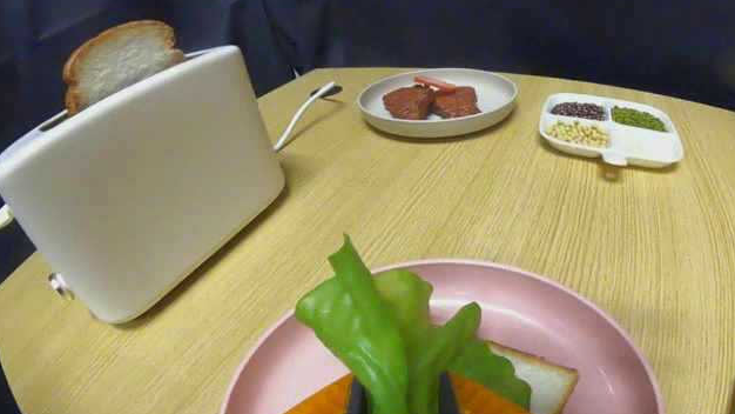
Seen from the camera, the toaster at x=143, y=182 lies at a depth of 0.233 metres.
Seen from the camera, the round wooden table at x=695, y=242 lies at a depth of 0.213 metres.
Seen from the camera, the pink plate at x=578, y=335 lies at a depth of 0.164 metres.
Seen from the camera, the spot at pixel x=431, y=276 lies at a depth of 0.212 metres.
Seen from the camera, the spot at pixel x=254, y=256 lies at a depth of 0.302 metres.
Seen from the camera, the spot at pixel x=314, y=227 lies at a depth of 0.321 metres.
